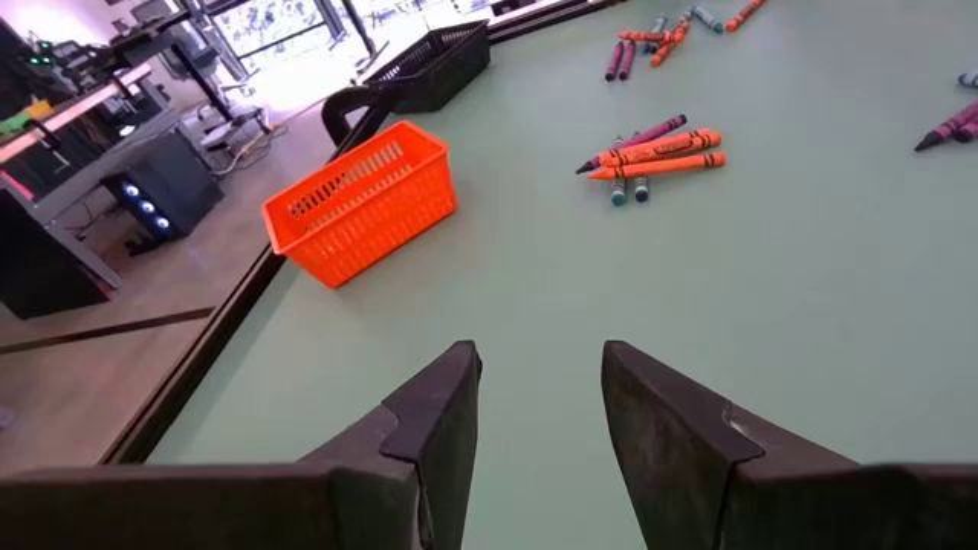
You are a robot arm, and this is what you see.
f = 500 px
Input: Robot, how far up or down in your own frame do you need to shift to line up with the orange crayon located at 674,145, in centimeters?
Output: up by 2.5
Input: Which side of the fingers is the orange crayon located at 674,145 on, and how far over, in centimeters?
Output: right by 12.1
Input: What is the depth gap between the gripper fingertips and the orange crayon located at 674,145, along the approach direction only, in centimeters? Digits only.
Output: 27.4
